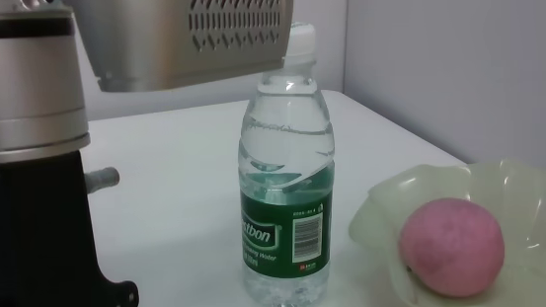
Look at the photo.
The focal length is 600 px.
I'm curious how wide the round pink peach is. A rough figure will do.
66 mm
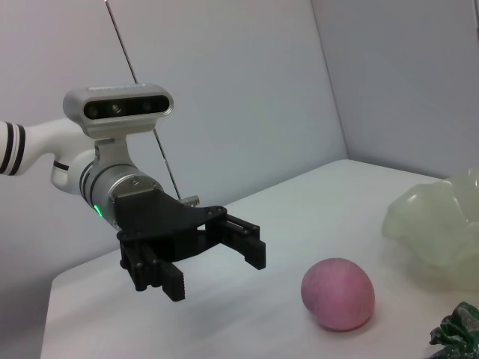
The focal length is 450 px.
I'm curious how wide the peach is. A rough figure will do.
62 mm
